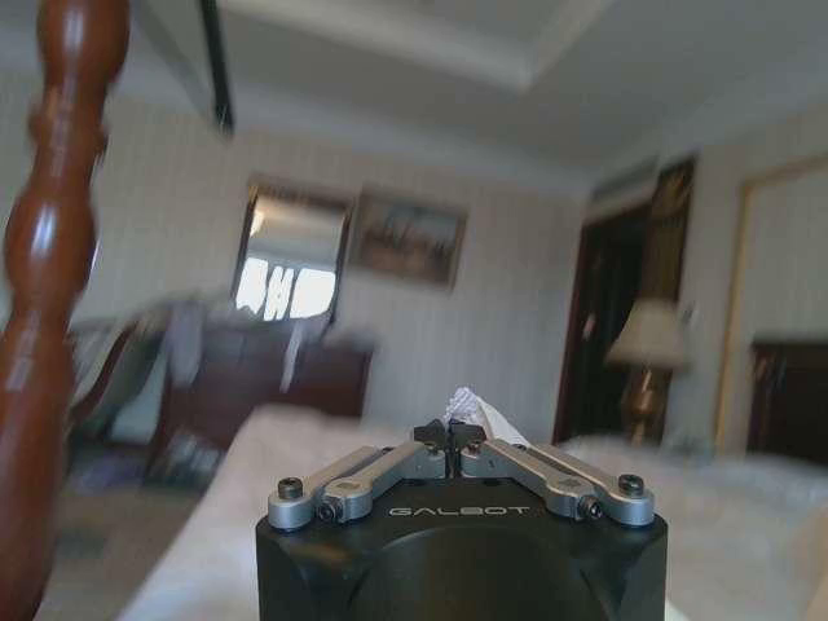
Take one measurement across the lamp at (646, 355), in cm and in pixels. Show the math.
Actual span ≈ 70.5 cm
Edge pixels: (635, 301), (662, 432)
Span in the image = sqrt((662 - 635)^2 + (432 - 301)^2) = 134 px
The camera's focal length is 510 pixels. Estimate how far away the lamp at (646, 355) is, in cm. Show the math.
Distance = focal length * actual span / span in the image = 510 * 70.5 / 134 = 268.3 cm
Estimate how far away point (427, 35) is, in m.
2.764
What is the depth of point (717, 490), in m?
1.332
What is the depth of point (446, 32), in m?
2.759
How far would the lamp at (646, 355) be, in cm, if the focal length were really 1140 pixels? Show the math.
Distance = focal length * actual span / span in the image = 1140 * 70.5 / 134 = 599.8 cm
